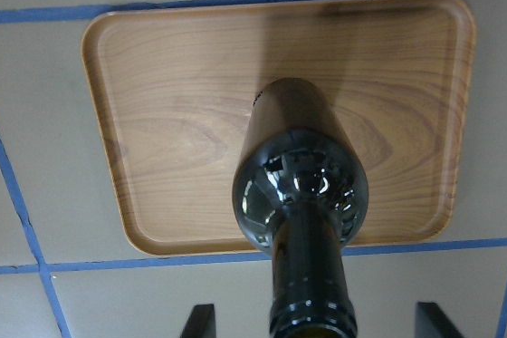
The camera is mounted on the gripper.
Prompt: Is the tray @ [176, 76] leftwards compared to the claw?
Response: yes

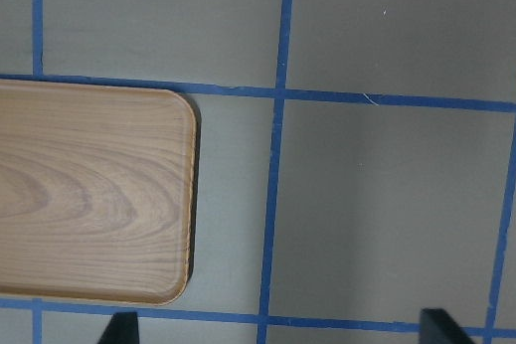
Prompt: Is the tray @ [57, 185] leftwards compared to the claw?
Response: yes

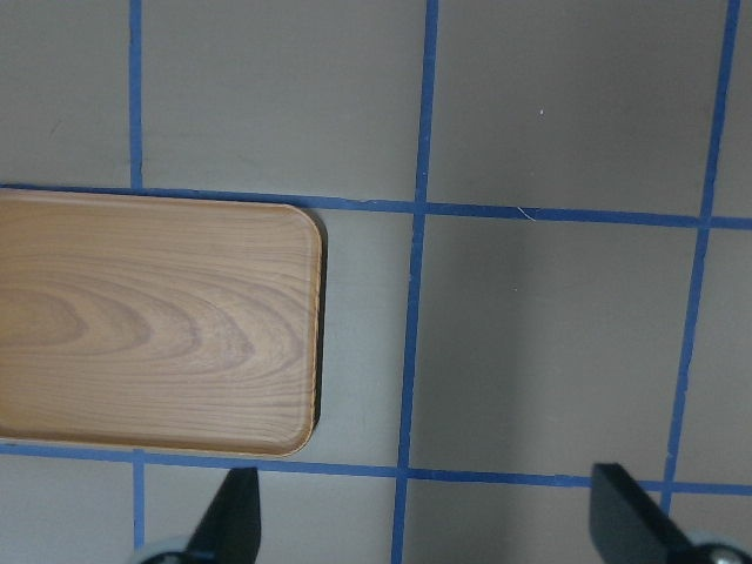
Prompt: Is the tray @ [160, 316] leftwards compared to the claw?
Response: yes

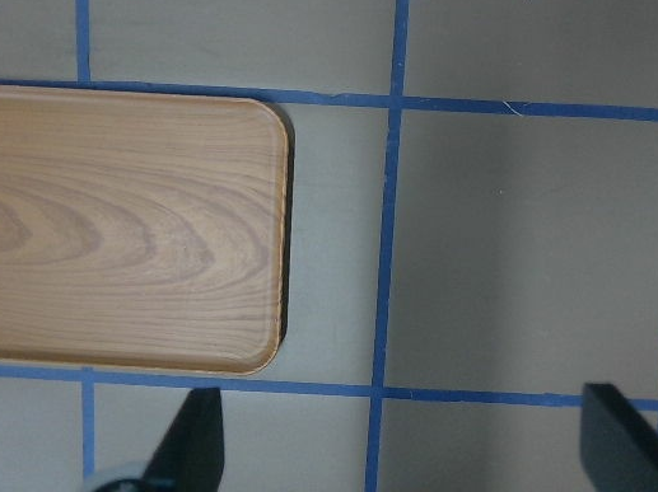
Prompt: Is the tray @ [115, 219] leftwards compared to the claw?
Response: yes

